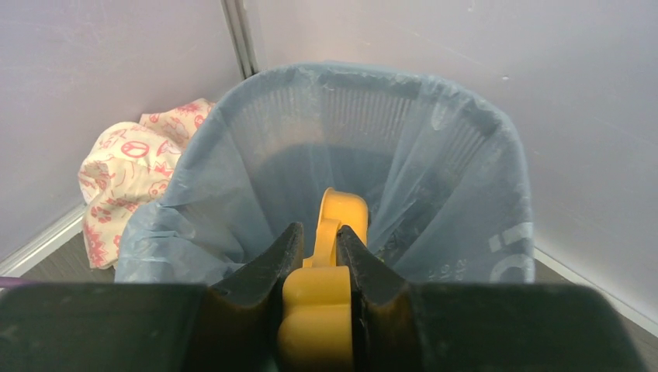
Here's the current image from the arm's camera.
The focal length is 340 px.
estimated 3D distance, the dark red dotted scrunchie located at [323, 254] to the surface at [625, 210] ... No dark red dotted scrunchie in this image.
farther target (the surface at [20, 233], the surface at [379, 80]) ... The surface at [20, 233].
